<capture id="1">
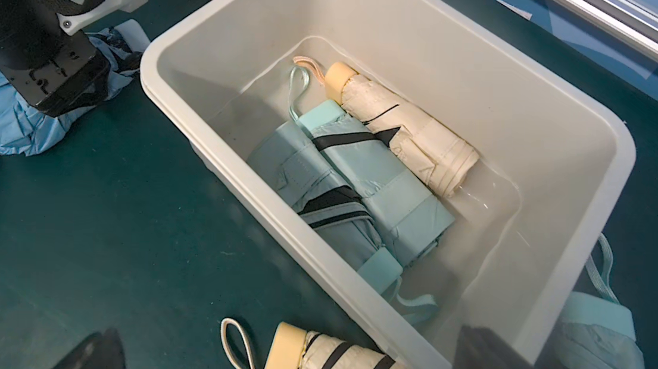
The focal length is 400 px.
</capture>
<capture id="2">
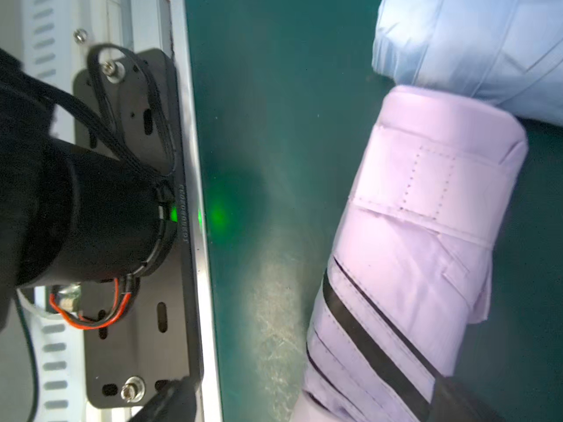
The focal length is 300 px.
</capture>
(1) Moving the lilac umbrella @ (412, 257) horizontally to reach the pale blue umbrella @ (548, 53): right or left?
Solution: right
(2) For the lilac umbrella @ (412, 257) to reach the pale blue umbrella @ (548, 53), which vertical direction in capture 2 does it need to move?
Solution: up
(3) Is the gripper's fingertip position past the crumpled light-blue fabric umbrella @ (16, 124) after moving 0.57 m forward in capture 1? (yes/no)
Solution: yes
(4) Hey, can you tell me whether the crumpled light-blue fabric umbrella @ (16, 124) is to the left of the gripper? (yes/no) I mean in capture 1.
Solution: yes
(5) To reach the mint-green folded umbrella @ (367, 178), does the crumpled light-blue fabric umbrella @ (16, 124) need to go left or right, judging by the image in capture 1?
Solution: right
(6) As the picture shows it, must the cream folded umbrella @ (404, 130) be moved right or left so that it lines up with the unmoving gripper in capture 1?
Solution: left
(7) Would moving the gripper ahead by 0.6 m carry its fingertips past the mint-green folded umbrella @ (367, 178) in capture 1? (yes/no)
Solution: yes
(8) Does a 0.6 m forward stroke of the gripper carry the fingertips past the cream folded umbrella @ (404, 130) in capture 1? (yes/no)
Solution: yes
